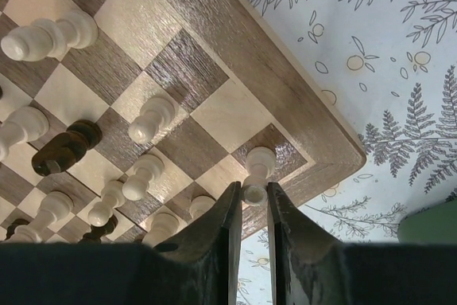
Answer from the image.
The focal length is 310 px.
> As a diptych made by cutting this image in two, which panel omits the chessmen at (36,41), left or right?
right
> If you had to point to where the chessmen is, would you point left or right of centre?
left
